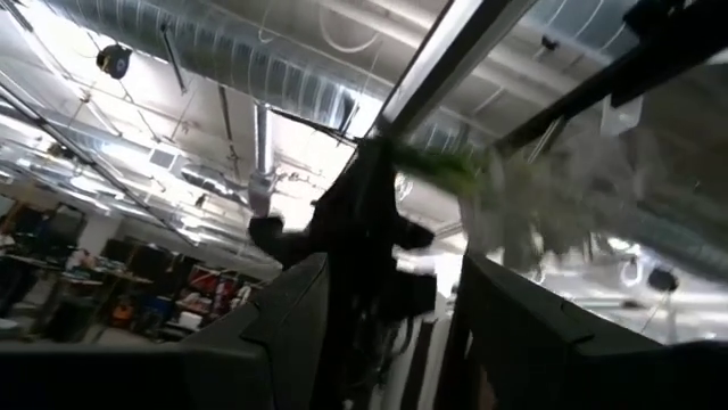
Camera-to-pixel <154, 82> range?
Answer:
about 12.0 feet
Camera-wise, pixel <187, 49> or pixel <315, 327>, which is closer?
Answer:
pixel <315, 327>
What distance separates pixel <362, 128> from the camera?
Answer:
about 8.4 feet
